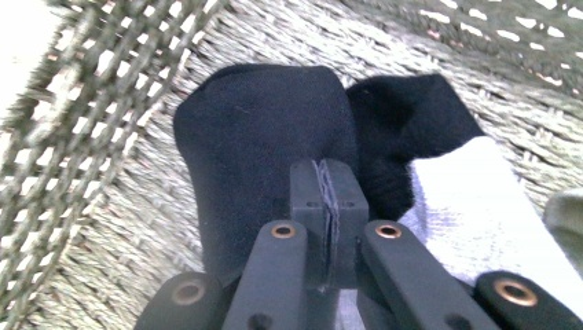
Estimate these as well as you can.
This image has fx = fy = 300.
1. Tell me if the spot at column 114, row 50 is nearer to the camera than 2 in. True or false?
False
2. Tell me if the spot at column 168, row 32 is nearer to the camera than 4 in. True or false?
False
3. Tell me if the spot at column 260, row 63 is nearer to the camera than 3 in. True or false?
False
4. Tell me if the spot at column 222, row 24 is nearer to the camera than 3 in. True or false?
False
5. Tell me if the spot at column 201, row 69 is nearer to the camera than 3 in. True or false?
False
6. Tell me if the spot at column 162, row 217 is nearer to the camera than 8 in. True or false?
True
